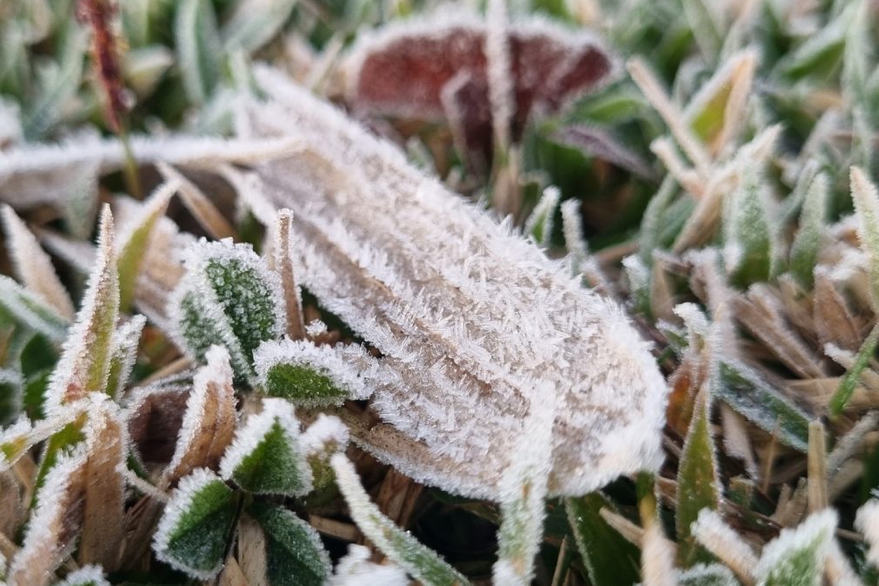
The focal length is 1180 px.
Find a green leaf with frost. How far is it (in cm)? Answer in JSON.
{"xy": [697, 482], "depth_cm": 11.4}
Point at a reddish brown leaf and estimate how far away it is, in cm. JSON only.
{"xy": [461, 71], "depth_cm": 16.2}
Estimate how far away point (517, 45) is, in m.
0.159
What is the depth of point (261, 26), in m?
0.183
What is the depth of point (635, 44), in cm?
17.6
